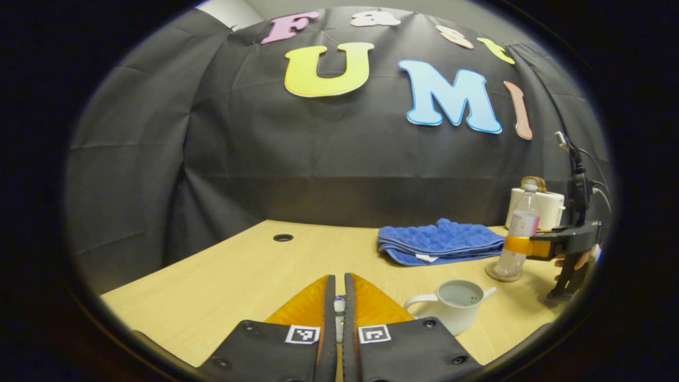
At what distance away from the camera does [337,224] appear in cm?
60.5

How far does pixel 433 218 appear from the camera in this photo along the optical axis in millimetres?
563

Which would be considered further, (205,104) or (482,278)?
(205,104)

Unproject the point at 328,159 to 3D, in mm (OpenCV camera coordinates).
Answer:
(-34, -111, 559)

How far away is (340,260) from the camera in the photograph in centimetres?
37.4

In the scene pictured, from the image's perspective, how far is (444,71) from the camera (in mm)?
481

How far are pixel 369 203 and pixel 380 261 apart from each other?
243mm

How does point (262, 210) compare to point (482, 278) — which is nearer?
point (482, 278)

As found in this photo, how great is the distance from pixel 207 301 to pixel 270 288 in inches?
4.40

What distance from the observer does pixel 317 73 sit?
53.1 centimetres

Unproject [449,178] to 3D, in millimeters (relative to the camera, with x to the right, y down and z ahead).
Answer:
(364, -47, 533)

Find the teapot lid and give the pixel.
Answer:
(339, 307)

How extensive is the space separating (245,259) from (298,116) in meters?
0.496

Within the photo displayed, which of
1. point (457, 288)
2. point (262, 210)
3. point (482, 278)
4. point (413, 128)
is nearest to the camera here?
point (457, 288)

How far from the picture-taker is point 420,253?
0.359 metres

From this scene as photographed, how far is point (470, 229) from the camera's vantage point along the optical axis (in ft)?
1.394

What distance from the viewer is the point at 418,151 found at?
21.06 inches

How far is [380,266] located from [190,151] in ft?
2.597
